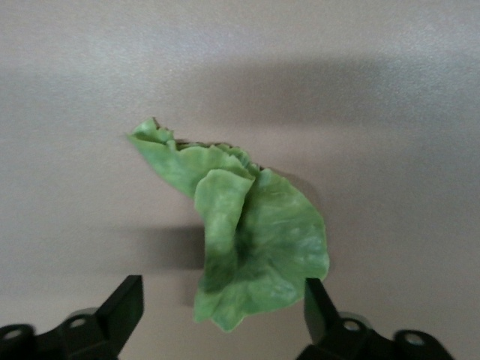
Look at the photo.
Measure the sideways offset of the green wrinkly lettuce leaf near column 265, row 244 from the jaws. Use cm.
2.4 centimeters to the right
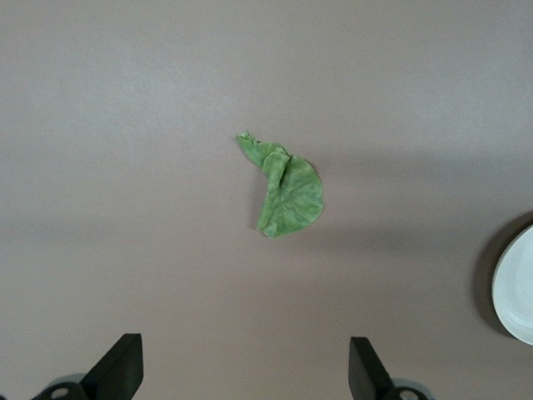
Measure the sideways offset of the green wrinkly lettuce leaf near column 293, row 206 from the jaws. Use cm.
4.2 centimeters to the right
